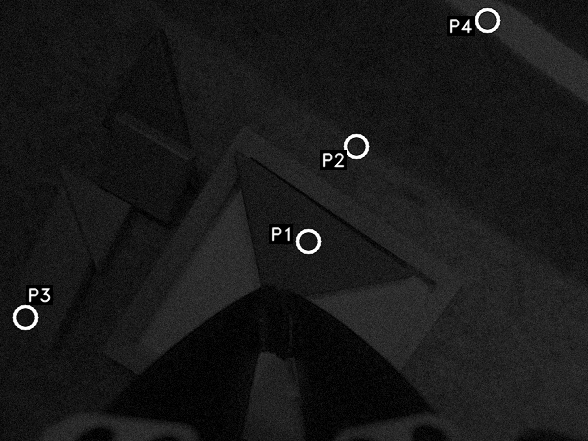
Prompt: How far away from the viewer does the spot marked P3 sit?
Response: 0.196 metres.

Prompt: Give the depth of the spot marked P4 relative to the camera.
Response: 0.182 metres.

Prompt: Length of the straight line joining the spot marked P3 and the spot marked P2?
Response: 0.175 metres.

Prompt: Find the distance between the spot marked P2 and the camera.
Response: 0.188 metres.

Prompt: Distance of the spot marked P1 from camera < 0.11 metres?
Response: No.

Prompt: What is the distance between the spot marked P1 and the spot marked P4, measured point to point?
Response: 0.124 metres.

